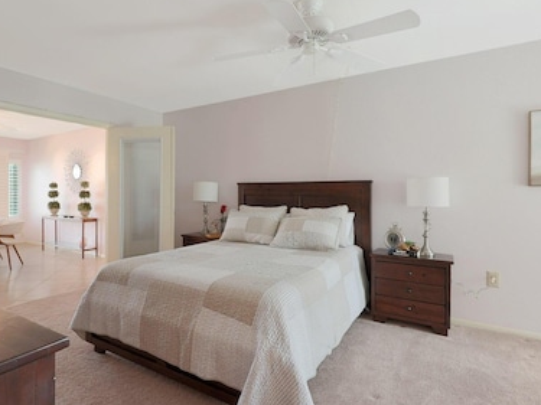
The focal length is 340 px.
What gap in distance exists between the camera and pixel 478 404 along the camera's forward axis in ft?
6.94

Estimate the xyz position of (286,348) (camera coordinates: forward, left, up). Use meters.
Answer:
(1.71, -0.06, -0.71)

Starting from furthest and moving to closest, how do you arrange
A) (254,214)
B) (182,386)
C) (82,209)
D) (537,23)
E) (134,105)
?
1. (82,209)
2. (134,105)
3. (254,214)
4. (537,23)
5. (182,386)

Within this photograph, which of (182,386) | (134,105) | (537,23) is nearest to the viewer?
(182,386)

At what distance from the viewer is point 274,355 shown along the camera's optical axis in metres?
1.71

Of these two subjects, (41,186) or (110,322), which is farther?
(41,186)

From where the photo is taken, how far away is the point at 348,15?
2.43 meters

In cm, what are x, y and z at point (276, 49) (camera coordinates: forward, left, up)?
(242, -2, 108)

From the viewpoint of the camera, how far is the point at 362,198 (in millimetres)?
3624

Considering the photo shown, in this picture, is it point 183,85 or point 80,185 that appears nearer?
point 183,85

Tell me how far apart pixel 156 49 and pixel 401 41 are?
205 cm

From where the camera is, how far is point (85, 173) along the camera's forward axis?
6239mm

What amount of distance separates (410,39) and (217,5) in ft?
5.34

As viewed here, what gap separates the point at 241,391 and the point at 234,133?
3.32 metres

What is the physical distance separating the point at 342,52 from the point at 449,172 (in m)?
1.56

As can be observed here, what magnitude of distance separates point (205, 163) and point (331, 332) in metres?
3.10

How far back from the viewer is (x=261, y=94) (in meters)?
4.25

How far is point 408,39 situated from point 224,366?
279cm

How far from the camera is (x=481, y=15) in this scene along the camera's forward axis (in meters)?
2.56

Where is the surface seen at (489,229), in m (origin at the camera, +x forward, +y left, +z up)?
(3.21, -1.86, -0.23)

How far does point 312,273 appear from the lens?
7.60ft

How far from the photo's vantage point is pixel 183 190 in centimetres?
500

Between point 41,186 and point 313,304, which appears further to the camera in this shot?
point 41,186
